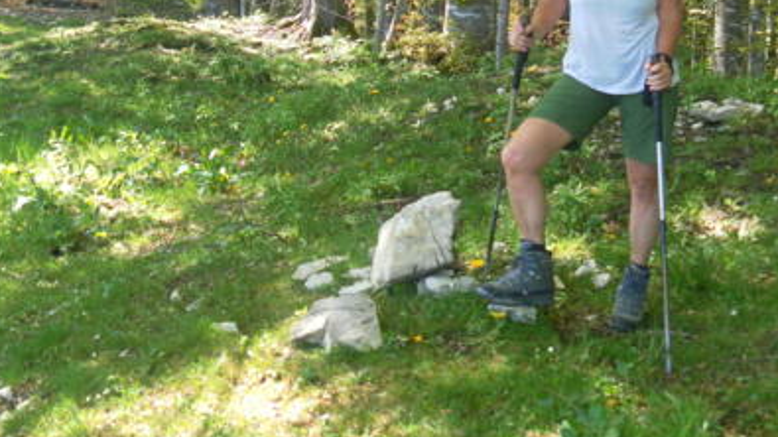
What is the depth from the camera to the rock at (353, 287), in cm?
433.0
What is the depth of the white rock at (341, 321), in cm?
385.0
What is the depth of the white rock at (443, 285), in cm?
422.0
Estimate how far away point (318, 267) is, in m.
4.32
